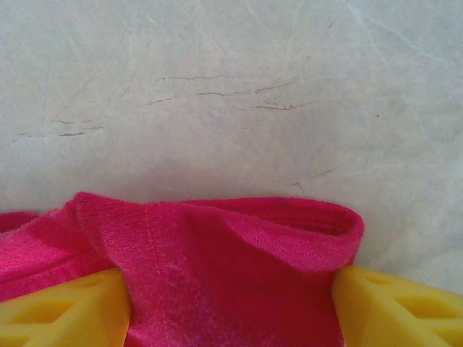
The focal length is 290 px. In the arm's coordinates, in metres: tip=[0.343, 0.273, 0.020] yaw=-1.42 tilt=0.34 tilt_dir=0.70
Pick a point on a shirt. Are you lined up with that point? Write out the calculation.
Shirt: pixel (239, 254)
Spot straight below the gripper: (232, 281)
Offset right in the picture ≈ 0.004 m
Offset up in the picture ≈ 0.013 m
Picture right, in the arm's axes = (cos(yaw), sin(yaw)) = (cos(-1.42), sin(-1.42)) = (0.150, -0.989)
Picture up, in the arm's axes = (-sin(yaw), cos(yaw)) = (0.989, 0.150)
Move = offset right × picture right + offset up × picture up = 0.004 × (0.150, -0.989) + 0.013 × (0.989, 0.150) = (0.013, -0.002) m
New position = tip + move = (0.343, 0.273) + (0.013, -0.002) = (0.356, 0.271) m
Distance to move = √(0.013² + (-0.002)²) = 0.013 m
Lined up (within 0.02 m)? 0.013 < 0.02, so yes
